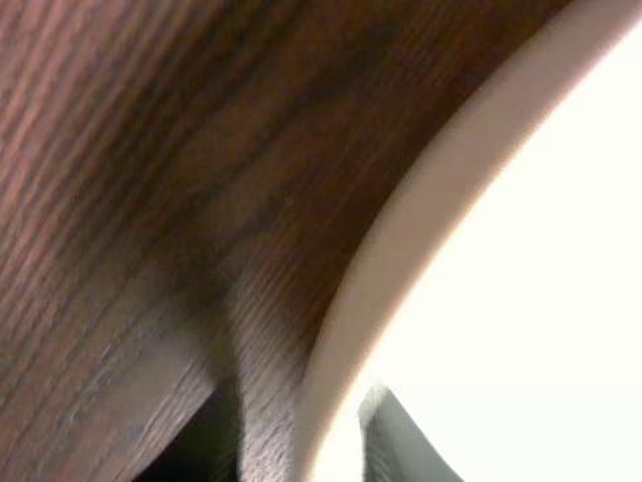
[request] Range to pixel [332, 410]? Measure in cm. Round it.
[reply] I'd say 8 cm.
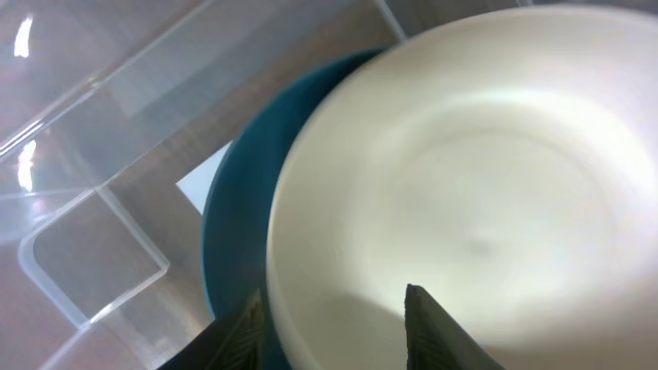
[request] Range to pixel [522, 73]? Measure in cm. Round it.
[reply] I'd say 16 cm.
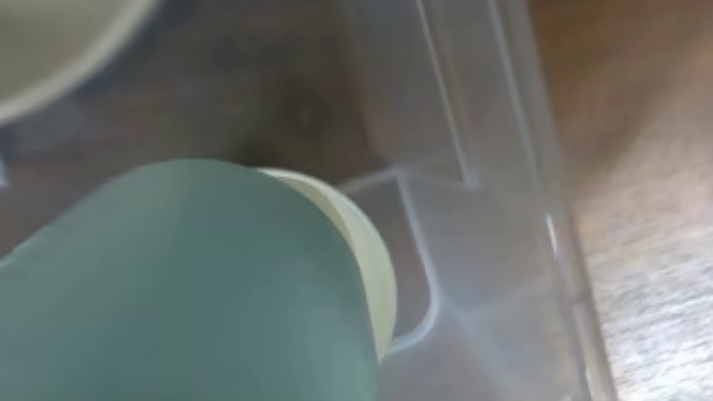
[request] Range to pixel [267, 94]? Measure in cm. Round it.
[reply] I'd say 28 cm.
